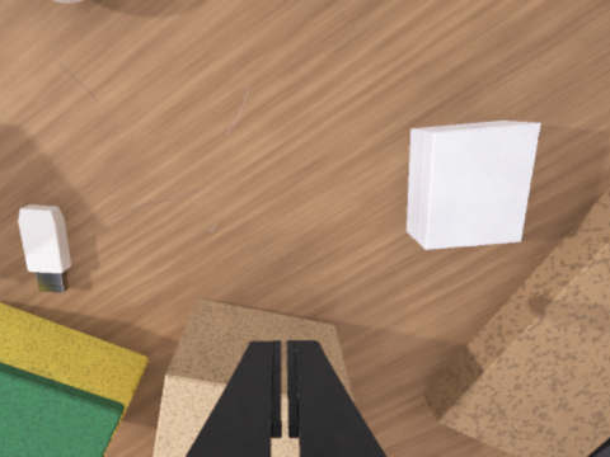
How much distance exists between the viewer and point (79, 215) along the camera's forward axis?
0.155m

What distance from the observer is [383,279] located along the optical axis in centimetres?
17.9

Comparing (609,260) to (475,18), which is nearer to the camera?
(475,18)

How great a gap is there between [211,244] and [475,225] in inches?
4.68

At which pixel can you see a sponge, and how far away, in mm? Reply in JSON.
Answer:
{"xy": [22, 387], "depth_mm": 140}

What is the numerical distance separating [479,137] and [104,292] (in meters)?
0.186

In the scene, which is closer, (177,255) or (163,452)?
(163,452)

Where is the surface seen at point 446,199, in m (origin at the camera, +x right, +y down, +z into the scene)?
(0.057, -0.012, 0.141)

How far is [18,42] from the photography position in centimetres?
12.9

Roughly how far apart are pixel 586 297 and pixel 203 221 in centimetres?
18.3

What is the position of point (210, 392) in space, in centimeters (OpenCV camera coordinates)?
(-3.7, 6.3, 12.7)

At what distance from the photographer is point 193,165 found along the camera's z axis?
0.497 feet

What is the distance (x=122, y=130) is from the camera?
5.65 inches

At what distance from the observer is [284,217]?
0.163 metres

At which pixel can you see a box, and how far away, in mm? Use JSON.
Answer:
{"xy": [581, 333], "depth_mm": 175}

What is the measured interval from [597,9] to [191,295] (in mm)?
217

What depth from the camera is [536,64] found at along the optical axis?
0.149 m

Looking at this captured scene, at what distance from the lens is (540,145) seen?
16.2cm

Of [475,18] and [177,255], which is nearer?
[475,18]

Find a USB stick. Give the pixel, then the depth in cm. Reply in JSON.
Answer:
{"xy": [46, 246], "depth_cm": 15.0}

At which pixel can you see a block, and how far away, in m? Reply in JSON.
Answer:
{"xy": [470, 183], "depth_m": 0.140}
